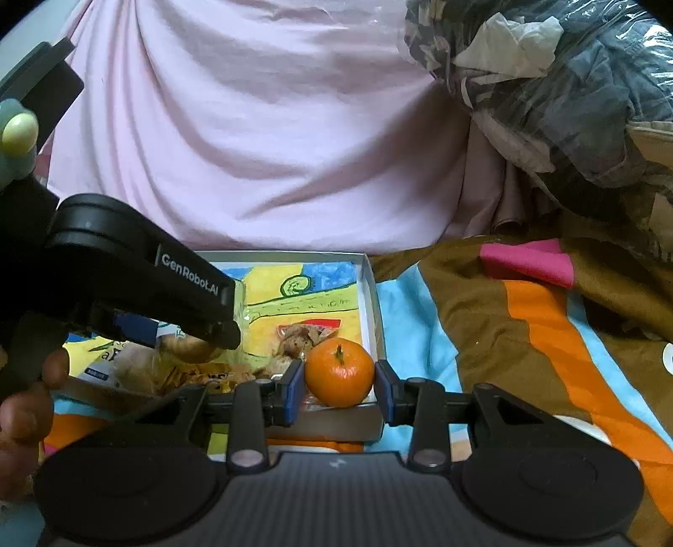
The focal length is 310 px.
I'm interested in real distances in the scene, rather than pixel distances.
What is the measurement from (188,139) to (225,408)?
1.557 ft

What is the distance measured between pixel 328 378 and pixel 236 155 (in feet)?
1.291

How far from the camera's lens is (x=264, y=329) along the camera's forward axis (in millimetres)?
287

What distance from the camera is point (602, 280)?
0.202 metres

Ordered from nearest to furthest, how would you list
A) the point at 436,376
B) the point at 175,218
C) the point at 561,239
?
the point at 436,376 → the point at 561,239 → the point at 175,218

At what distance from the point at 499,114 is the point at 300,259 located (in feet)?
0.996

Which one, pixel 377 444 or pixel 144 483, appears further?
pixel 377 444

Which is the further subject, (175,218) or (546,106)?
(175,218)

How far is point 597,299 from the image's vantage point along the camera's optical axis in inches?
7.79

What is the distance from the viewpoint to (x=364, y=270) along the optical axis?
35.6cm

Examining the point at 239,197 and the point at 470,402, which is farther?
the point at 239,197

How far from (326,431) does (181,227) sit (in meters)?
0.367

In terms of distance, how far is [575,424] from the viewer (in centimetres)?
12.0

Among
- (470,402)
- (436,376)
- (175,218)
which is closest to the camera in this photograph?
(470,402)

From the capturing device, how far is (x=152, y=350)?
0.194m

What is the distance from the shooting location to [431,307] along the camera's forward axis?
0.250 metres

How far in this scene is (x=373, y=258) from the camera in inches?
15.67

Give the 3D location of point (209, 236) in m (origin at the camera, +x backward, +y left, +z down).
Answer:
(-0.402, 0.179, -0.078)

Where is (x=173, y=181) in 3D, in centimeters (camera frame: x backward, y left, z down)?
(-40.3, 25.0, -16.7)

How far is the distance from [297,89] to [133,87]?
0.315m

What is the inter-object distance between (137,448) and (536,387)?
0.196m

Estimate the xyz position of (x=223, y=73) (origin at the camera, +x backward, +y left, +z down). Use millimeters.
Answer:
(-391, 190, -359)

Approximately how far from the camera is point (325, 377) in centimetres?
13.1
